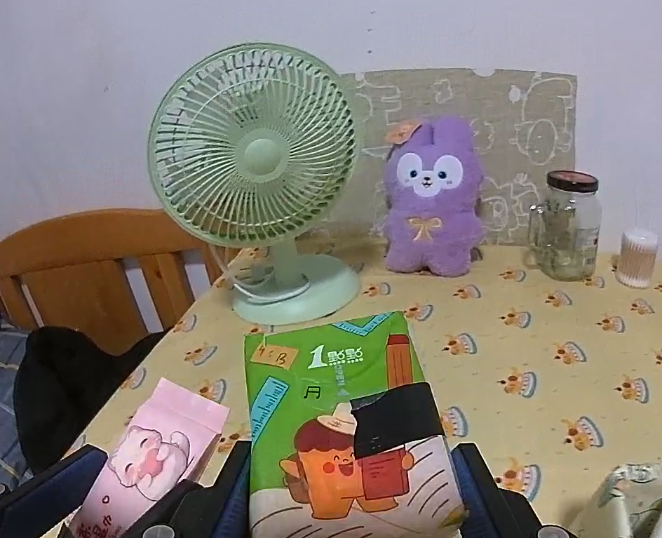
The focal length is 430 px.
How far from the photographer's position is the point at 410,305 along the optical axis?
517 millimetres

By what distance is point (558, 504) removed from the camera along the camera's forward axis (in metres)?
0.238

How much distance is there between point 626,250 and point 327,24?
1.736 ft

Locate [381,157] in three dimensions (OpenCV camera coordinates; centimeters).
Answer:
(7.6, -17.3, 64.9)

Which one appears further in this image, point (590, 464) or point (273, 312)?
point (273, 312)

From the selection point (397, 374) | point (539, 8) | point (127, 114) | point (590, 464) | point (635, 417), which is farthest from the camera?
point (127, 114)

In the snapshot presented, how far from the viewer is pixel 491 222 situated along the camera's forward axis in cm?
64.5

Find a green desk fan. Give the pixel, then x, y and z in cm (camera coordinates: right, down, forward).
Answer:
(257,189), at (-7.1, -7.8, 41.2)

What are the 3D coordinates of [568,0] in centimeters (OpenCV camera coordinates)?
(32.5, -40.8, 46.7)

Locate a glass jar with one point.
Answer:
(565, 226)

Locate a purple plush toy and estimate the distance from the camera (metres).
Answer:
(432, 197), 0.553 metres

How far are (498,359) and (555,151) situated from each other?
361 mm

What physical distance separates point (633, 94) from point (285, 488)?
690mm

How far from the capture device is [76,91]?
705mm

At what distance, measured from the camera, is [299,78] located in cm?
39.1

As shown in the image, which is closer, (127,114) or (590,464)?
(590,464)

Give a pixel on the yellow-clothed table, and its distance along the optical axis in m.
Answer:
(603, 366), 0.360 m

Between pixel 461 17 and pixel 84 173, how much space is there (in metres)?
0.744

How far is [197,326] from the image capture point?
0.542 metres

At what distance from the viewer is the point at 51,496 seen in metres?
0.107

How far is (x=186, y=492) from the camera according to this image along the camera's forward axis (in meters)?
0.089
